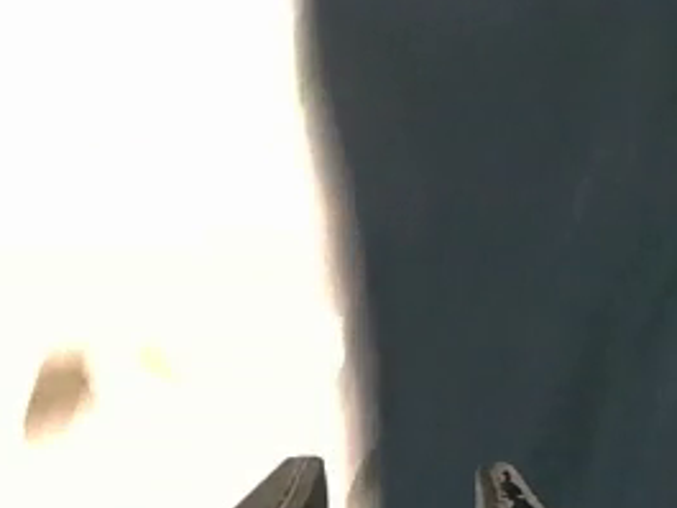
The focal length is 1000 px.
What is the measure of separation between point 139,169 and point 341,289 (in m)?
0.046

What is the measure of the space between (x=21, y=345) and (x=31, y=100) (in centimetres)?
4.5

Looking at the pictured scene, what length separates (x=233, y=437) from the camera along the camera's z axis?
20.5cm

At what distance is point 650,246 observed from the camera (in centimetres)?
21.6

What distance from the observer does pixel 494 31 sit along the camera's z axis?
0.663 ft

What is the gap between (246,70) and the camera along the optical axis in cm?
19.2

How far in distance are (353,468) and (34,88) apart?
9.8 cm

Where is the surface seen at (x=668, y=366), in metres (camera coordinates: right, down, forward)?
(0.077, 0.026, 0.224)

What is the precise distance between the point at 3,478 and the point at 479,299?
10.0 centimetres

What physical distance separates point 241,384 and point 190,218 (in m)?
0.035

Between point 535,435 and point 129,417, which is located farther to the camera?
point 535,435

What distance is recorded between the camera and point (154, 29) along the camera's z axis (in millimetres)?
187

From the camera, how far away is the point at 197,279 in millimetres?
197

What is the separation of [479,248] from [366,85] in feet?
0.134

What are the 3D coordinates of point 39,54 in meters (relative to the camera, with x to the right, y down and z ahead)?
(-0.052, -0.034, 0.183)

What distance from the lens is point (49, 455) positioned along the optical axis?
0.645 feet

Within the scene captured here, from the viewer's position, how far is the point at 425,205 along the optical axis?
0.672 ft

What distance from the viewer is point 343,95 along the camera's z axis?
19.7 centimetres

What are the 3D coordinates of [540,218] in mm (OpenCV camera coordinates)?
(43, -7, 210)
